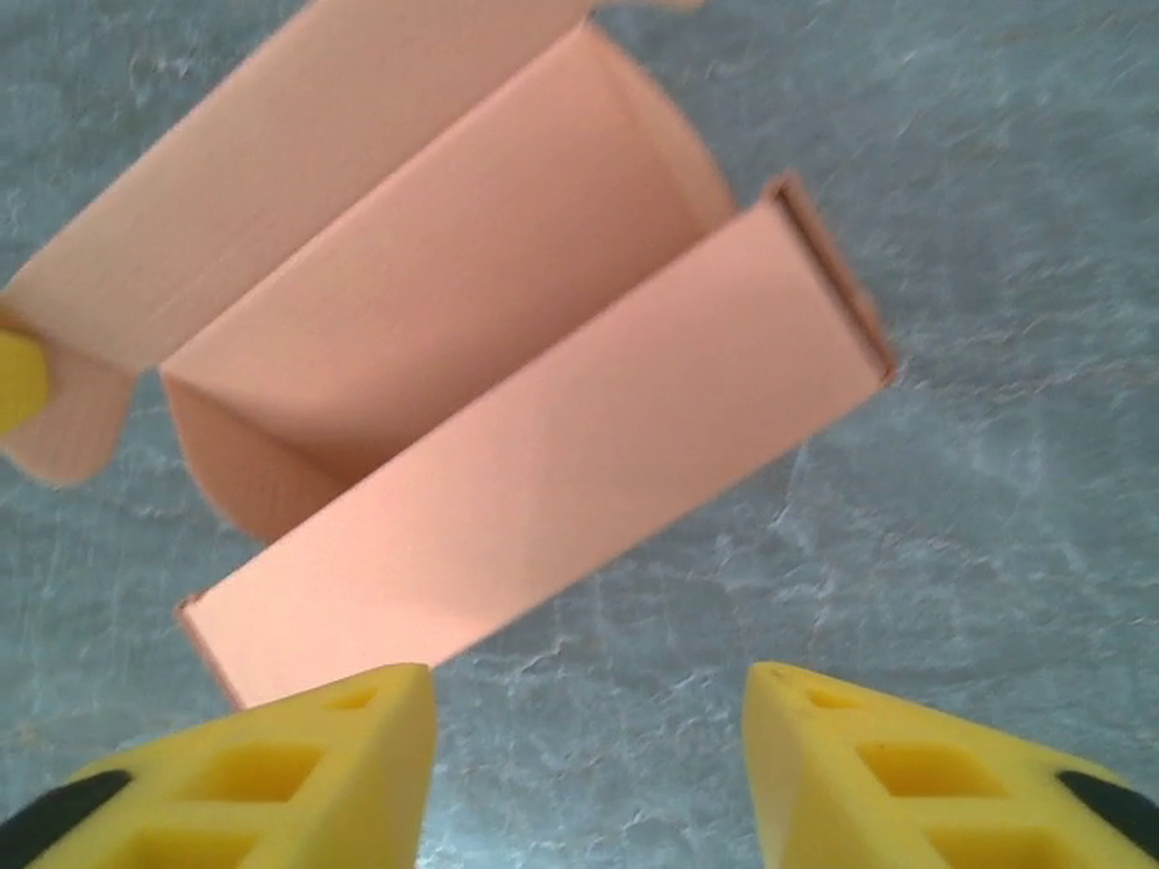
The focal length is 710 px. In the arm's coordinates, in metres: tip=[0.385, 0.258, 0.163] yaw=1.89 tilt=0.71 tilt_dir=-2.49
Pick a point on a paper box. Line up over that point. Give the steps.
Paper box: at (460, 312)
Where the gripper would land: (707, 627)
Error right in the image: about -0.053 m
Error up in the image: about 0.084 m
Image right, in the arm's axes = (cos(yaw), sin(yaw)) = (cos(1.89), sin(1.89)) = (-0.314, 0.949)
Image up, in the arm's axes = (-sin(yaw), cos(yaw)) = (-0.949, -0.314)
Move = error right * image right + error up * image up = -0.053 * (-0.314, 0.949) + 0.084 * (-0.949, -0.314) = (-0.063, -0.077) m
New position = tip + move = (0.385, 0.258) + (-0.063, -0.077) = (0.322, 0.181) m
Distance to move = sqrt((-0.063)^2 + (-0.077)^2) = 0.099 m
Lined up before the move (within 0.02 m)? 0.099 >= 0.02, so no
